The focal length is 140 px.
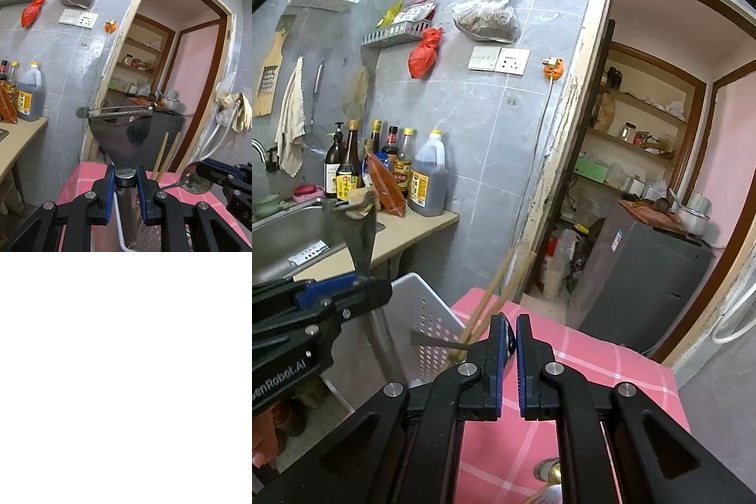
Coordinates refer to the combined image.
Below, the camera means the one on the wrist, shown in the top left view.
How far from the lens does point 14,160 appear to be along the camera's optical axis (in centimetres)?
28.3

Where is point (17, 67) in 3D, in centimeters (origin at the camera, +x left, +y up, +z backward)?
(52.3, 29.6, -47.3)

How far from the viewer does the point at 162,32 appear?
5.689 ft

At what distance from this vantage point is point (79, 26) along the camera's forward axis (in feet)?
1.596

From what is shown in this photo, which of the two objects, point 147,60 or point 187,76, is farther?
point 147,60

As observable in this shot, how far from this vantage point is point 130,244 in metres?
0.075

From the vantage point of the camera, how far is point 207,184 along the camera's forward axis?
130mm

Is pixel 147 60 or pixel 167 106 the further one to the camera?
pixel 147 60

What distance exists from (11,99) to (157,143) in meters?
1.190

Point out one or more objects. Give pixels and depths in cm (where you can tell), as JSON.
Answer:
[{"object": "metal peeler-like scraper", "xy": [122, 131]}, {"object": "metal spoon", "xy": [194, 180], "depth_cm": 13.9}, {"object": "white perforated basket", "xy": [141, 239]}]

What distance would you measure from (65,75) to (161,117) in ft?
2.834

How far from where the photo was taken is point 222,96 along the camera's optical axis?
2.415 feet

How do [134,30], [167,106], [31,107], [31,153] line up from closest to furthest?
[31,107] → [31,153] → [167,106] → [134,30]

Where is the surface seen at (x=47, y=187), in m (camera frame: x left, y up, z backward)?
(0.521, -0.402, -0.741)

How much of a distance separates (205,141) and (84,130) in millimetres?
792

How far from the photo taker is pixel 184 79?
4.737ft

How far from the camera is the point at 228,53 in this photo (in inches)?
27.39

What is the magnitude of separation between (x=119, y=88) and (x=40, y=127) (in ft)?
4.949
